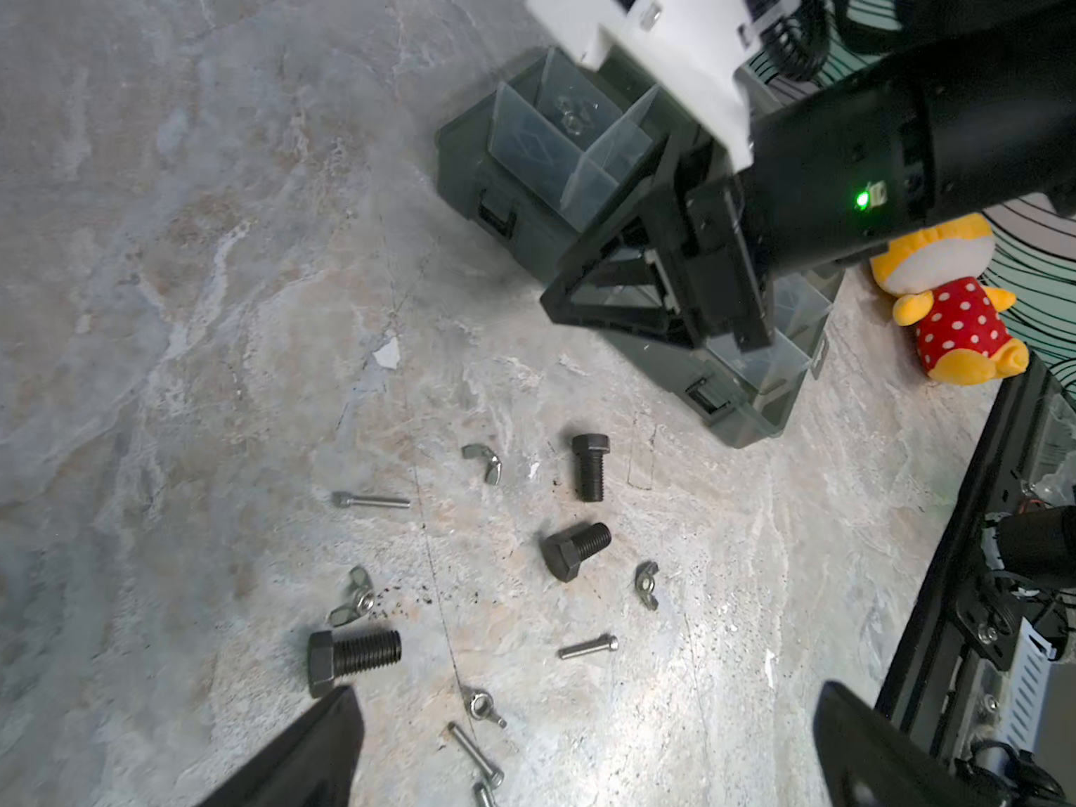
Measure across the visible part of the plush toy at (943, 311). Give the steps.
Actual size ≈ 11.1 cm
Opposite edges: (902, 326), (1003, 290)
Size in the image = sqrt((1003 - 902)^2 + (326 - 290)^2) = 107 px
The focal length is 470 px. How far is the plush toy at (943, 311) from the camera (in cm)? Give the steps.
Depth = focal length * actual size / size in the image = 470 * 11.1 / 107 = 48.8 cm
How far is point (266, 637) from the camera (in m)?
0.23
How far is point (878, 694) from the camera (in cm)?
35.7
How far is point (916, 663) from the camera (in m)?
0.37
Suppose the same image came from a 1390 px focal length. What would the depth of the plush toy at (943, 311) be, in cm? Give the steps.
Depth = focal length * actual size / size in the image = 1390 * 11.1 / 107 = 144.2 cm
